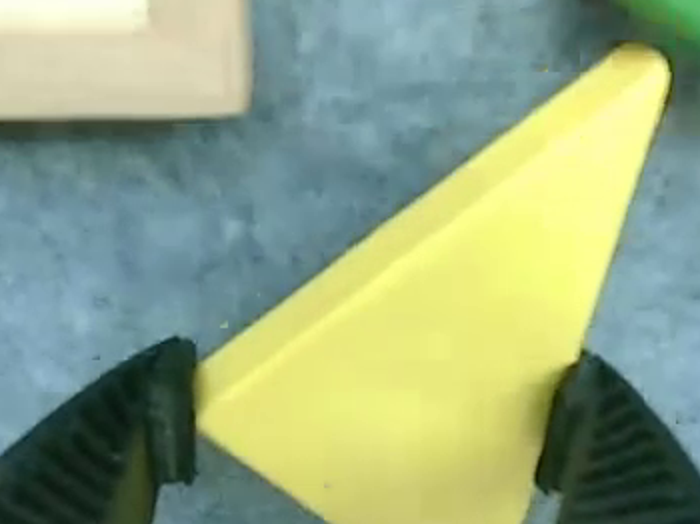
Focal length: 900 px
The spot at pixel (x=1, y=17) appears at a camera distance of 9.5 cm.
The Euclidean distance from the yellow triangle near (x=441, y=383) to the spot at pixel (x=363, y=515) measures 2.2 cm.
The range from the camera to the spot at pixel (x=363, y=515) is 11.9 cm.
Along the camera's viewing axis, the yellow triangle near (x=441, y=383) is 11.2 cm out.
The spot at pixel (x=403, y=393) is farther from the camera than the spot at pixel (x=215, y=9) by 2.3 cm.
The distance between the lens and the spot at pixel (x=223, y=93) is 9.3 cm.
In camera coordinates, the spot at pixel (x=71, y=131) has a depth of 11.0 cm.
